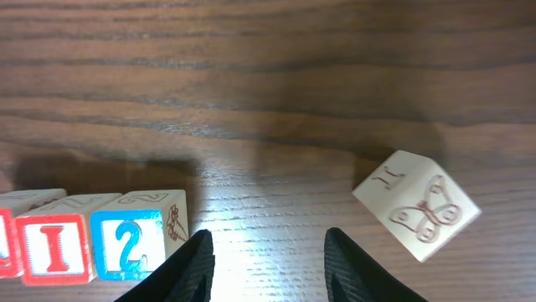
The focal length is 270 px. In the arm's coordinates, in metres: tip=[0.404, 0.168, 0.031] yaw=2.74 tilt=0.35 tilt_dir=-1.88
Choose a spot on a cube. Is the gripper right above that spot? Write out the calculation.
Cube: at (417, 201)
Spot straight below the gripper: (268, 213)
Gap right in the picture ~ 0.057 m
Gap up in the picture ~ 0.015 m
Picture right, in the arm's axes = (cos(yaw), sin(yaw)) = (cos(2.74), sin(2.74)) = (-0.920, 0.391)
Picture up, in the arm's axes = (-sin(yaw), cos(yaw)) = (-0.391, -0.920)
Move = gap right * picture right + gap up * picture up = 0.057 * (-0.920, 0.391) + 0.015 * (-0.391, -0.920) = (-0.058, 0.008) m
New position = tip + move = (0.404, 0.168) + (-0.058, 0.008) = (0.346, 0.176) m
Distance to move = sqrt((-0.058)**2 + 0.008**2) = 0.059 m
Lined up (within 0.02 m)? 0.059 >= 0.02, so no
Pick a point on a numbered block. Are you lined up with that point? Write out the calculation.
Numbered block: at (140, 223)
Spot straight below the gripper: (268, 213)
Gap right in the picture ~ -0.050 m
Gap up in the picture ~ 0.005 m, ignoring height (the point only appears below the landing spot because of the viewpoint)
Picture right, in the arm's axes = (cos(yaw), sin(yaw)) = (cos(2.74), sin(2.74)) = (-0.920, 0.391)
Picture up, in the arm's axes = (-sin(yaw), cos(yaw)) = (-0.391, -0.920)
Move = gap right * picture right + gap up * picture up = -0.050 * (-0.920, 0.391) + 0.005 * (-0.391, -0.920) = (0.044, -0.024) m
New position = tip + move = (0.404, 0.168) + (0.044, -0.024) = (0.448, 0.144) m
Distance to move = sqrt(0.044**2 + (-0.024)**2) = 0.050 m
Lined up (within 0.02 m)? 0.050 >= 0.02, so no
